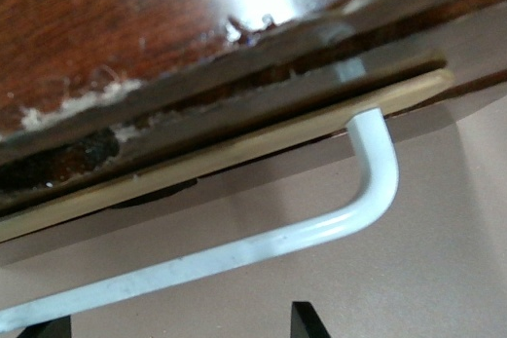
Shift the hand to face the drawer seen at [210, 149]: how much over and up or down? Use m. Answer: right: 0.01 m and up: 0.08 m
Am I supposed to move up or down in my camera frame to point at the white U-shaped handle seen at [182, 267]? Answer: up
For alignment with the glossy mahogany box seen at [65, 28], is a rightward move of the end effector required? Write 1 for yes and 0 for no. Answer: 0
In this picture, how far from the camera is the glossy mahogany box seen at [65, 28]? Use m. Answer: 0.06 m
